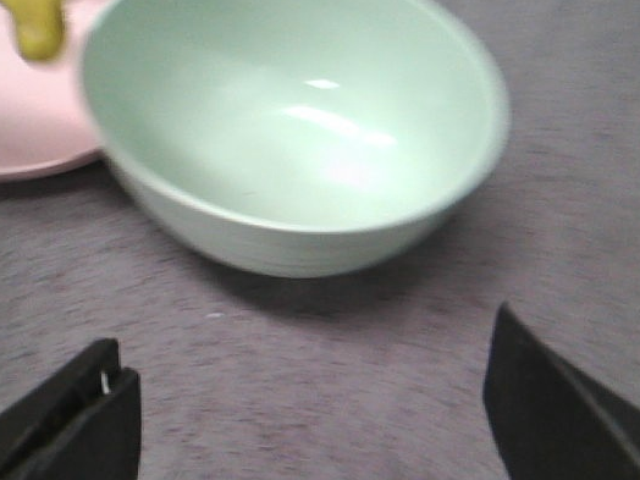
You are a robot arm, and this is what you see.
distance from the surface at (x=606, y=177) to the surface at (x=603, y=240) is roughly 0.056 metres
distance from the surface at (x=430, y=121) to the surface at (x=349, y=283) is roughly 0.102 metres
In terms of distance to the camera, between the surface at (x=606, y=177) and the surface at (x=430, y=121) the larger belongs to the surface at (x=606, y=177).
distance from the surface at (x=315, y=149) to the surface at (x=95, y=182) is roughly 0.131 metres
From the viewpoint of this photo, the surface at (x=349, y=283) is 0.328 metres away.
